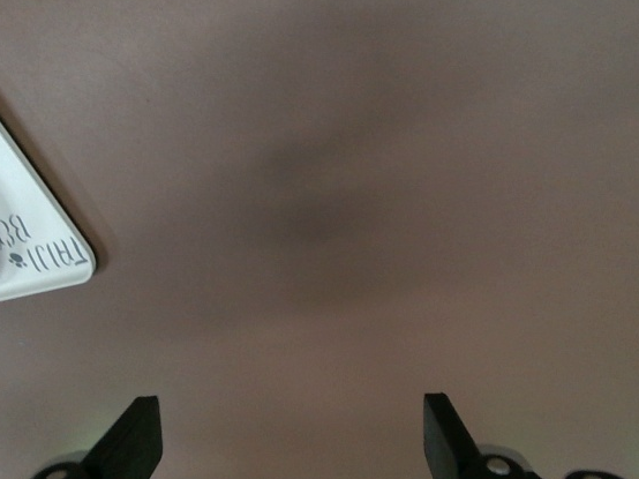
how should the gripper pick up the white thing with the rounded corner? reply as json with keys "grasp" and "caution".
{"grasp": "move left until more of it is in view, then pinch it by an edge", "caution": "keep it level and go gently in case something is on it"}
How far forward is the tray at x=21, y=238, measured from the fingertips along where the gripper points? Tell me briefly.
About 30 cm, forward only.
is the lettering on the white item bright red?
no, the lettering is dark, grey or black.
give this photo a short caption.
robot gripper over a mostly bare brown surface
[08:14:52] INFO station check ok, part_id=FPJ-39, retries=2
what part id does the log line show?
FPJ-39
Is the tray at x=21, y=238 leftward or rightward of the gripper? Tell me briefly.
Left for the tray at x=21, y=238.
